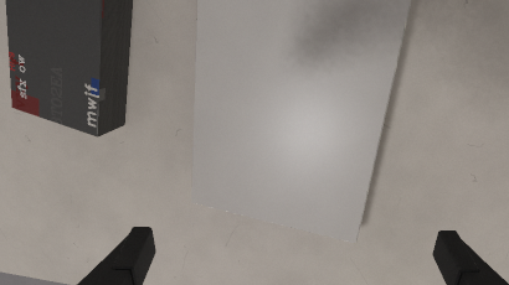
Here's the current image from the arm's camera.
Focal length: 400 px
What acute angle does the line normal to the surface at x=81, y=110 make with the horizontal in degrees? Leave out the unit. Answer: 90
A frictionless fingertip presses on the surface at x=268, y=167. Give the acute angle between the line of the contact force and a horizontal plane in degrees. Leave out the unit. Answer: 90
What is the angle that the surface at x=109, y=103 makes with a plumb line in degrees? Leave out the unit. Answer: 0
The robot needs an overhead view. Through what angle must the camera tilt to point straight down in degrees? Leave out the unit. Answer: 27
